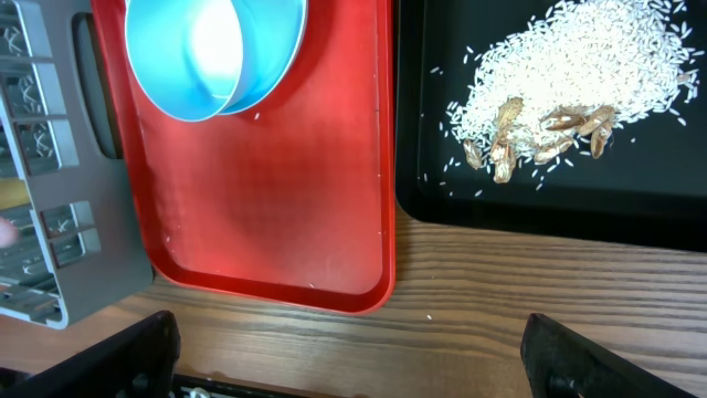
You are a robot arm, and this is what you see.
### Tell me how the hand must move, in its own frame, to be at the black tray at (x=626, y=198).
19.5 cm right; 3.3 cm down; 15.8 cm forward.

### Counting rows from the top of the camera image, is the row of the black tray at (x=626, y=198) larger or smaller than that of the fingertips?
Smaller.

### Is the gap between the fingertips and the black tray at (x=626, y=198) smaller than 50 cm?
Yes.

